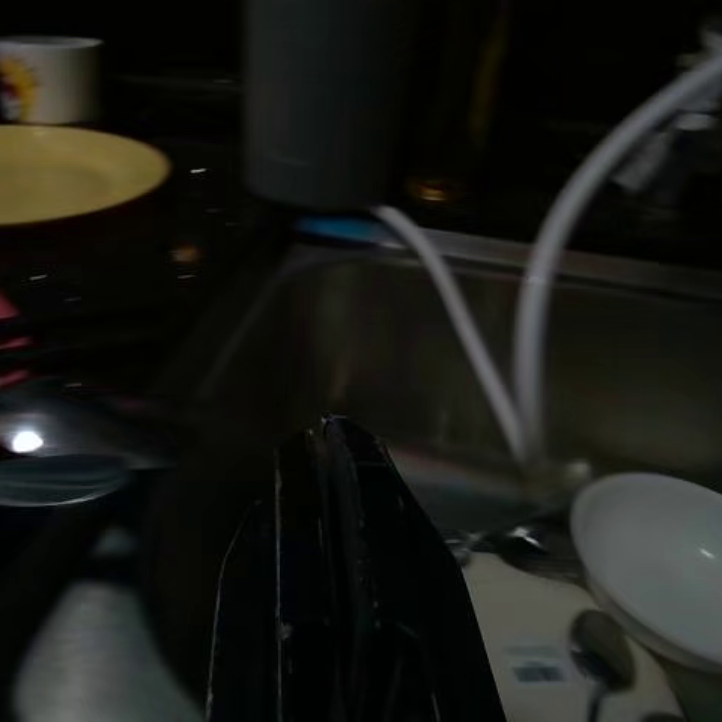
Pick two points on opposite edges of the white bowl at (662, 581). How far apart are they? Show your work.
True size ≈ 11.8 cm
Edge pixels: (662, 476), (662, 653)
Apparent size = 653 − 476 = 177 px
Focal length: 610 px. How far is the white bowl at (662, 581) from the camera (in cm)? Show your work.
Depth = focal length × true size ÷ apparent size = 610 × 11.8 ÷ 177 = 40.7 cm
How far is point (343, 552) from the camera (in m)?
0.074
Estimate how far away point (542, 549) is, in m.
0.432
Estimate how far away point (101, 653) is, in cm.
18.2
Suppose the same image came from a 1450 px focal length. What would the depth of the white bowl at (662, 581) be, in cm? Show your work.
Depth = focal length × true size ÷ apparent size = 1450 × 11.8 ÷ 177 = 96.7 cm
